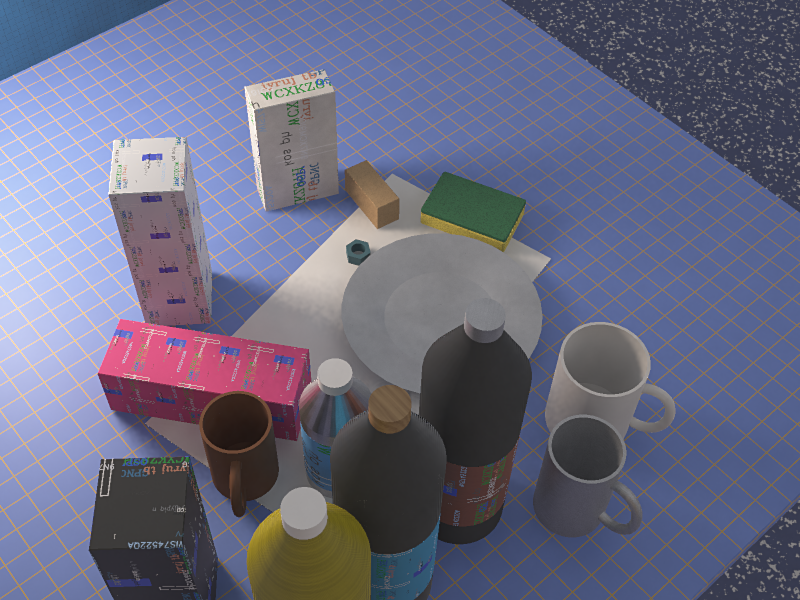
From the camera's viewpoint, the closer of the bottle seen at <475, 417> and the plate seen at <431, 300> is the bottle.
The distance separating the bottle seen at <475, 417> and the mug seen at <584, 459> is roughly 24.3 cm.
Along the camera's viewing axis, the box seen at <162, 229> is 103.3 cm out.
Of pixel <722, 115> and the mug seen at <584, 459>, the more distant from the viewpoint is pixel <722, 115>.
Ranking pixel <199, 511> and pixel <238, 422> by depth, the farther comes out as pixel <238, 422>.
